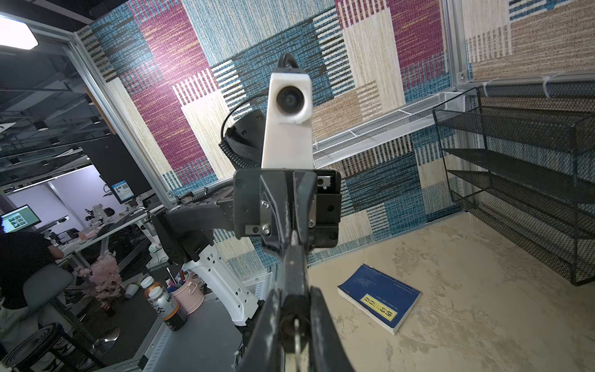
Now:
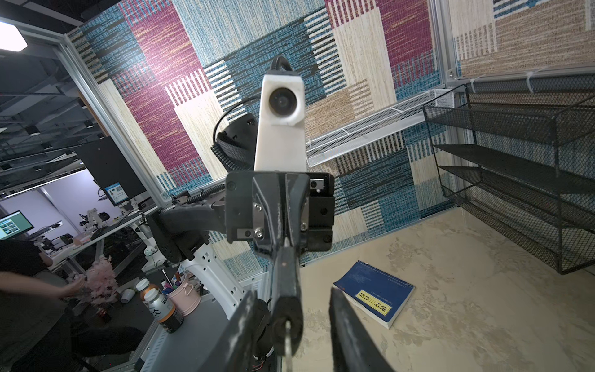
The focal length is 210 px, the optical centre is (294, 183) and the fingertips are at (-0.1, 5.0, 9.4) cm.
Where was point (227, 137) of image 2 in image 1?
[236, 133]
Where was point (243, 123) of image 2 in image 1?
[251, 119]
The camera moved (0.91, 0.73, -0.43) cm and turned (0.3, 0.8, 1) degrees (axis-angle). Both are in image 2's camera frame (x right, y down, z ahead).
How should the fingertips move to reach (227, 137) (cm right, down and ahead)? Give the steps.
Match in image 1: (236, 133)
Lens distortion: small
Corrected for the turn = (236, 133) rotated by (-0.3, -0.8, -1) degrees = (232, 135)
Disparity in x = 232 - 227 = 5 px, too small to triangulate
Depth ≈ 25.7 cm
Right of the camera ≈ -8.2 cm
Down from the camera ≈ -5.2 cm
From the fingertips = (right, down, depth) - fingertips = (-8.2, -5.2, 25.7) - (-0.1, 5.0, 9.4) = (-8.1, -10.2, 16.3) cm
Would closing now pinch that exact spot? no
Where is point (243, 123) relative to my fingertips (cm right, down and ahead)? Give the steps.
Match in image 1: (251, 119)
Lens distortion: small
Corrected for the turn = (251, 119) rotated by (-0.3, -0.8, -1) degrees = (247, 121)
Disparity in x = 247 - 243 = 4 px, too small to triangulate
Depth ≈ 26.0 cm
Right of the camera ≈ -6.4 cm
Down from the camera ≈ -6.9 cm
From the fingertips = (right, down, depth) - fingertips = (-6.4, -6.9, 26.0) - (-0.1, 5.0, 9.4) = (-6.3, -11.9, 16.6) cm
Would closing now pinch that exact spot? no
